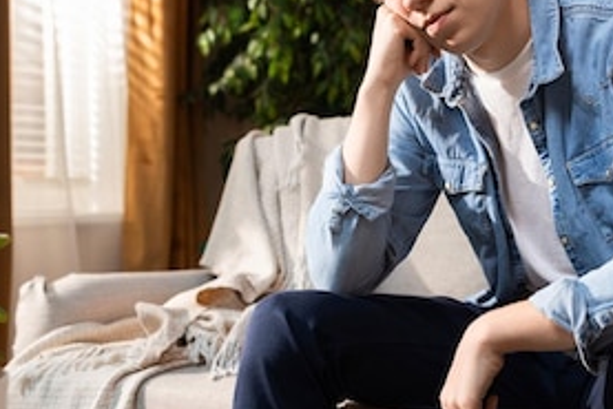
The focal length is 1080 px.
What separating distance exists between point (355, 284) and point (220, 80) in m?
2.16

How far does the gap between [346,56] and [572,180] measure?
7.01 ft

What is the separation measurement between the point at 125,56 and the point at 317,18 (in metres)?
0.64

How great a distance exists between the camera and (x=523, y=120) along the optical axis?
1.39m

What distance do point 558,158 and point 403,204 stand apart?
27 cm

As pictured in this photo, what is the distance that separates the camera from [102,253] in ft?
11.5

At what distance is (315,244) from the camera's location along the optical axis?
1.49 m

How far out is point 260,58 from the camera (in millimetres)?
3429

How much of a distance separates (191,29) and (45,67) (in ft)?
2.05

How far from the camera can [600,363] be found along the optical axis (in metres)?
1.21

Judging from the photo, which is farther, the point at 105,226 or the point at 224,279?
the point at 105,226

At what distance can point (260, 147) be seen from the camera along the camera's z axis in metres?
2.36

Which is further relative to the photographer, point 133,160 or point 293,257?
point 133,160

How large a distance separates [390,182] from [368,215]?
6 cm

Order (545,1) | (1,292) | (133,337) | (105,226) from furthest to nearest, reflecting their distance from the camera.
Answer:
(105,226) > (1,292) > (133,337) > (545,1)

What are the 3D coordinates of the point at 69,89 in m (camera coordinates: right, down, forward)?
(-0.72, -0.35, 3.37)

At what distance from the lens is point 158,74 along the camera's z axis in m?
3.52

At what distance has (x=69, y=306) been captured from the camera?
6.49 ft

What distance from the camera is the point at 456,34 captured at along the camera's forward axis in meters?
1.30

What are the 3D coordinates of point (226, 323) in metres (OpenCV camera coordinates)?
(-0.14, 0.21, 1.90)

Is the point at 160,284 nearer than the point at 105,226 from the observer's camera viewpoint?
Yes

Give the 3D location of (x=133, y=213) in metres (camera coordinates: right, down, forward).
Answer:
(-0.55, 0.03, 3.50)

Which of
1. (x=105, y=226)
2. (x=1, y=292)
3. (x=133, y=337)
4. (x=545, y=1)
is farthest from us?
(x=105, y=226)
